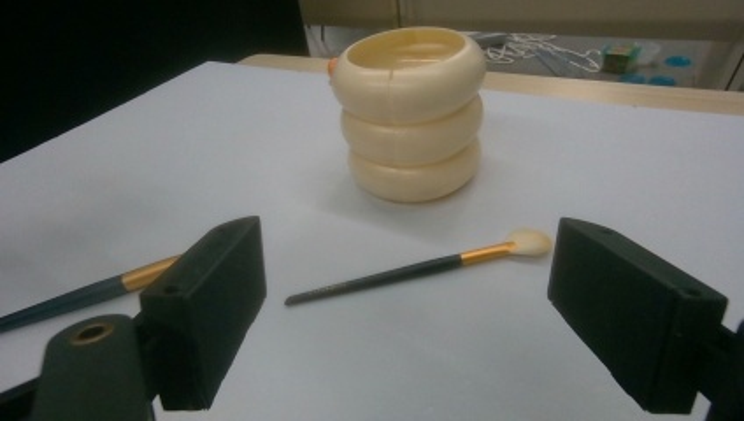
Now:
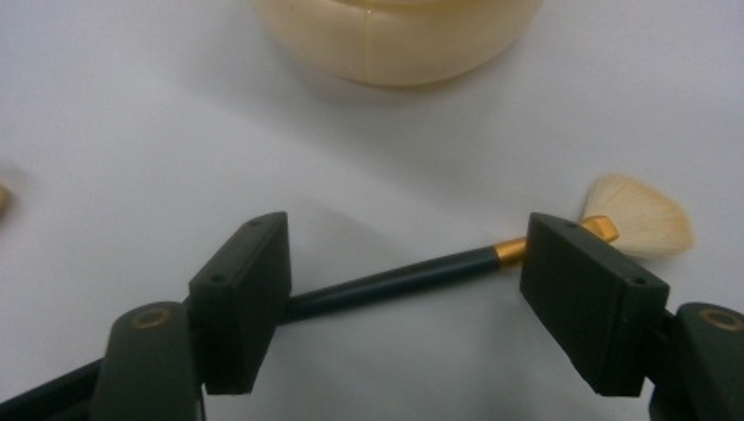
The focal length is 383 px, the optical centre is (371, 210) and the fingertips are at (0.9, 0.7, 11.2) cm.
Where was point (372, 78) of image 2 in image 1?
[405, 197]
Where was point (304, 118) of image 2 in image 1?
[374, 218]
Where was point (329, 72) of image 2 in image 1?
[385, 198]
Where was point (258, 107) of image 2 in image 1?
[353, 215]
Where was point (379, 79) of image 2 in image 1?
[408, 198]
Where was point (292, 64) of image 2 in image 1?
[368, 199]
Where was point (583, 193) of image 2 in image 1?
[504, 235]
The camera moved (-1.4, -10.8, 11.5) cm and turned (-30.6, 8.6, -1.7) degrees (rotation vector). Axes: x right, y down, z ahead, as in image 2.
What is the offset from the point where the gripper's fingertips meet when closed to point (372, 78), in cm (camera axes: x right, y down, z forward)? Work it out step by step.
Same point in image 1: (405, 197)
Lens distortion: small
Without the rotation = (405, 197) rotated by (30.6, -8.6, 1.7) degrees = (351, -34)
Disparity in y = -34 - 78 = -112 px
Pixels from centre = -34 - 210 = -244 px
Depth = (focal length * move down - pixels from centre * move ahead) / disparity = (383 * (-10.8) - (-244) * 11.5) / (-112) = (-4136.4 - (-2806)) / (-112) = -1330.4 / (-112) = 11.9 cm
Right of the camera = (x - centre x) * depth / focal length = (372 - 371) * 11.9 / 383 = 0.0 cm
Down from the camera = (y - centre y) * depth / focal length = (78 - 210) * 11.9 / 383 = -4.1 cm
Offset = (right, down, depth) - fingertips = (0.0, -4.1, 11.9) - (0.9, 0.7, 11.2) = (-0.9, -4.8, 0.7) cm
Would the fingertips close on that exact spot? no
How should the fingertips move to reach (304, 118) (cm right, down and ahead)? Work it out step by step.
Same point in image 1: (374, 218)
Lens distortion: small
Without the rotation = (374, 218) rotated by (30.6, -8.6, 1.7) degrees = (314, -8)
Disparity in y = -8 - 118 = -126 px
Pixels from centre = -8 - 210 = -218 px
Depth = (focal length * move down - pixels from centre * move ahead) / disparity = (383 * (-10.8) - (-218) * 11.5) / (-126) = (-4136.4 - (-2507)) / (-126) = -1629.4 / (-126) = 12.9 cm
Right of the camera = (x - centre x) * depth / focal length = (304 - 371) * 12.9 / 383 = -2.3 cm
Down from the camera = (y - centre y) * depth / focal length = (118 - 210) * 12.9 / 383 = -3.1 cm
Offset = (right, down, depth) - fingertips = (-2.3, -3.1, 12.9) - (0.9, 0.7, 11.2) = (-3.2, -3.8, 1.7) cm
Would the fingertips close on that exact spot? no
